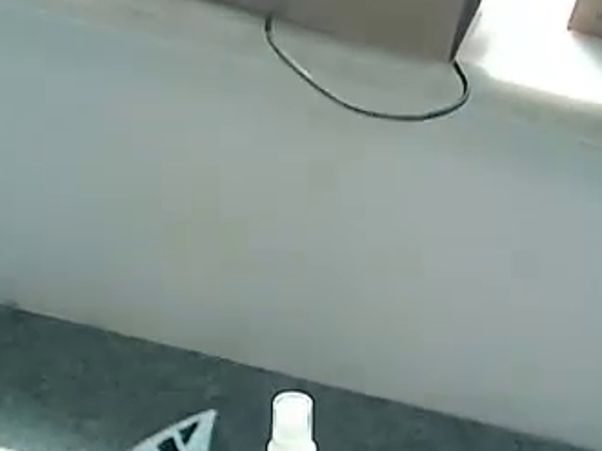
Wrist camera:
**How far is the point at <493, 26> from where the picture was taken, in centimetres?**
Roughly 42.1 centimetres.

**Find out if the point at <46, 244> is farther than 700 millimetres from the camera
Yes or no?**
no

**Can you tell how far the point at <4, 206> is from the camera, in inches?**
The camera is 21.1 inches from the point at <4, 206>.

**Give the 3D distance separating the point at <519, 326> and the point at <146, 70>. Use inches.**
The distance is about 10.6 inches.

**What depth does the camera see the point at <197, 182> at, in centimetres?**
About 49.3 centimetres from the camera.

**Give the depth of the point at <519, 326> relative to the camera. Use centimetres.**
Maybe 50.5 centimetres.

